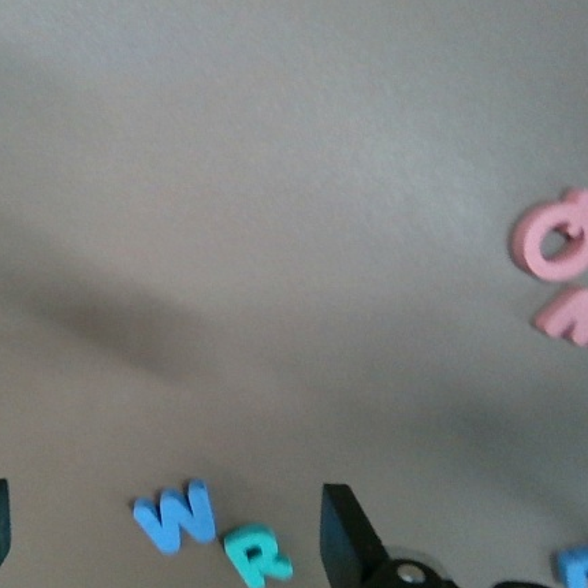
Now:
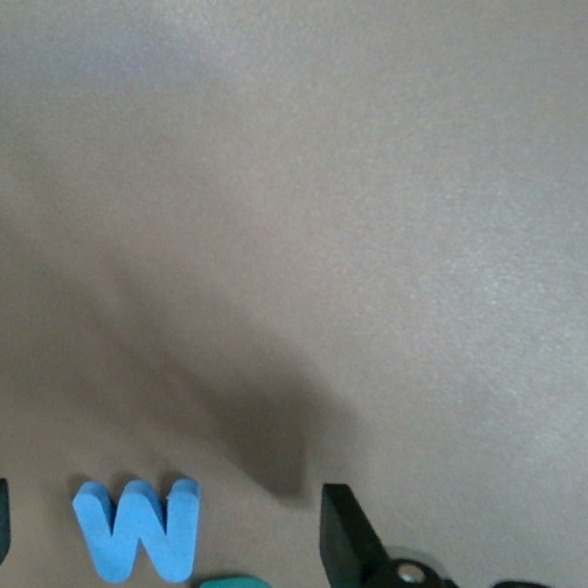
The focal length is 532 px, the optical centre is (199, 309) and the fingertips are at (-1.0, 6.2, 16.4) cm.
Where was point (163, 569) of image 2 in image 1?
[198, 536]
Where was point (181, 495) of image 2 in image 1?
[195, 490]
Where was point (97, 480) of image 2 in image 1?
[144, 497]
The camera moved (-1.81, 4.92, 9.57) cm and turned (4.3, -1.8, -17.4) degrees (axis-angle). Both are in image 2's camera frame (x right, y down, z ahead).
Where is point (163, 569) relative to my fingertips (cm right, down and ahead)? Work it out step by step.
Match in image 1: (198, 536)
Lens distortion: small
Without the rotation = (198, 536) rotated by (-4.3, 1.8, 17.4) degrees = (138, 575)
Parallax in x = 138 - 163 = -25 px
Pixels from centre = 138 - 199 = -61 px
Depth = (focal length * move right - pixels from centre * move ahead) / parallax = (532 * (-1.81) - (-61) * 9.57) / (-25) = (-962.92 - (-583.77)) / (-25) = -379.15 / (-25) = 15.2 cm
Right of the camera = (x - centre x) * depth / focal length = (163 - 199) * 15.2 / 532 = -1.0 cm
Down from the camera = (y - centre y) * depth / focal length = (569 - 309) * 15.2 / 532 = 7.4 cm
Offset = (right, down, depth) - fingertips = (-1.0, 7.4, 15.2) - (-1.0, 6.2, 16.4) = (0.0, 1.2, -1.2) cm
Is that point where the fingertips would close? maybe
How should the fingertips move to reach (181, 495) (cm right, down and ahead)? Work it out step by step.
Match in image 1: (195, 490)
Lens distortion: small
Without the rotation = (195, 490) rotated by (-4.3, 1.8, 17.4) degrees = (150, 528)
Parallax in y = 528 - 495 = 33 px
Pixels from centre = 528 - 309 = 219 px
Depth = (focal length * move down - pixels from centre * move ahead) / parallax = (532 * 4.92 - 219 * 9.57) / 33 = (2617.44 - 2095.83) / 33 = 521.61 / 33 = 15.8 cm
Right of the camera = (x - centre x) * depth / focal length = (181 - 199) * 15.8 / 532 = -0.5 cm
Down from the camera = (y - centre y) * depth / focal length = (495 - 309) * 15.8 / 532 = 5.5 cm
Offset = (right, down, depth) - fingertips = (-0.5, 5.5, 15.8) - (-1.0, 6.2, 16.4) = (0.5, -0.7, -0.6) cm
Is that point where the fingertips would close? yes
